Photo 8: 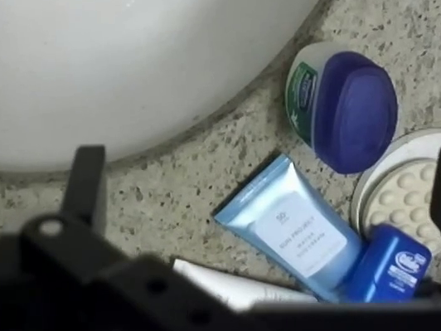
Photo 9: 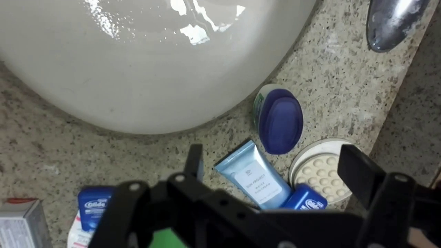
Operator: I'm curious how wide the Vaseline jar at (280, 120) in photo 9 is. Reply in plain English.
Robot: Probably around 0.040 metres.
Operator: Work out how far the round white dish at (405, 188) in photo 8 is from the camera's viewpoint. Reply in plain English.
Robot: It's about 0.347 metres away.
